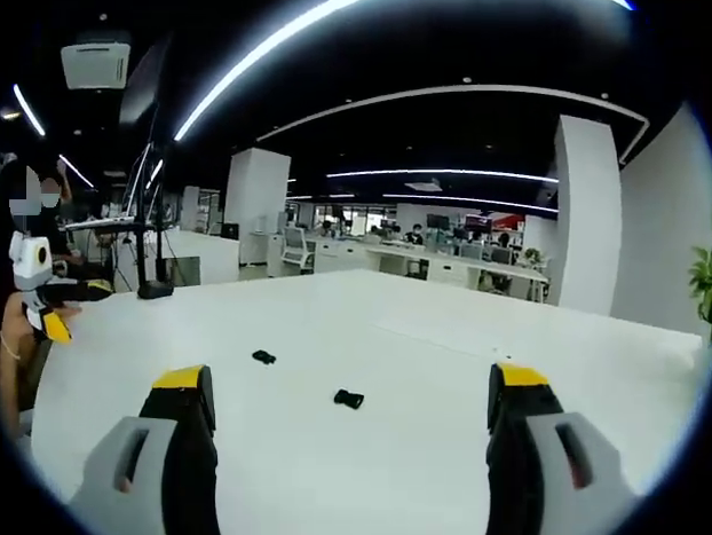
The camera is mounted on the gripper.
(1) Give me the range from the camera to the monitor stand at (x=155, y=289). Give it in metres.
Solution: 0.42
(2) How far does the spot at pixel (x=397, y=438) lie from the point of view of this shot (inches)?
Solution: 7
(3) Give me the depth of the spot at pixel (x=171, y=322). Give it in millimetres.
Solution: 331
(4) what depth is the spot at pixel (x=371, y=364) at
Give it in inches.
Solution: 13
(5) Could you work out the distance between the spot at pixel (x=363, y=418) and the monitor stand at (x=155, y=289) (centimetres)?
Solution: 53
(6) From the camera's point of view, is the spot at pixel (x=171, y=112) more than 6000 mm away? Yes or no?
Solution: No.
